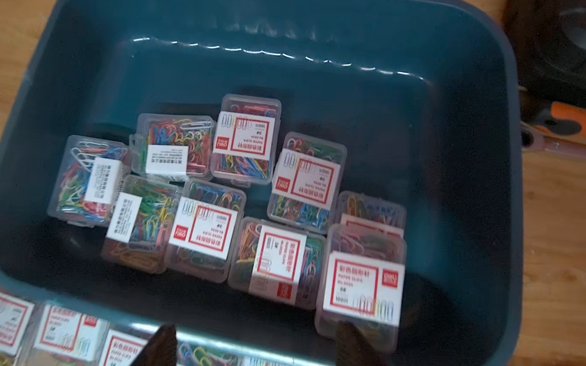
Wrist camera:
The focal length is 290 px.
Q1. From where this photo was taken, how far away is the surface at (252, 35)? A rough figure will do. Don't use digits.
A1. Two hundred sixty-nine millimetres

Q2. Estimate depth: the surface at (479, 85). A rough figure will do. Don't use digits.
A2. Two hundred thirty-four millimetres

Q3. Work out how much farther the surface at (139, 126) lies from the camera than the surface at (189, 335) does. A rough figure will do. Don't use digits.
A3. Sixty-nine millimetres

